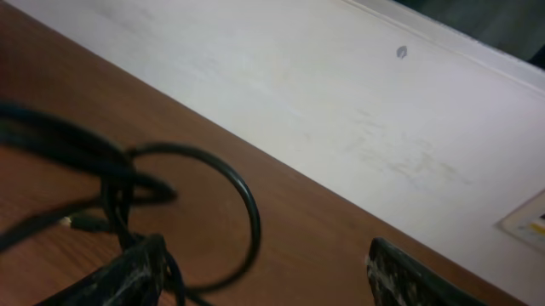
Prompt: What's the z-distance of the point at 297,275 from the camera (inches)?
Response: 18.0

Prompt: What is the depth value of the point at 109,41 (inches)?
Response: 27.7

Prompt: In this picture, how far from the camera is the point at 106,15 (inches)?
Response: 26.3

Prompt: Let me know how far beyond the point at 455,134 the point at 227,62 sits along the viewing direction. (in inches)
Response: 4.1

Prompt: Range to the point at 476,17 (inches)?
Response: 17.9

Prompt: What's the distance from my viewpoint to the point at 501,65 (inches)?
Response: 17.5

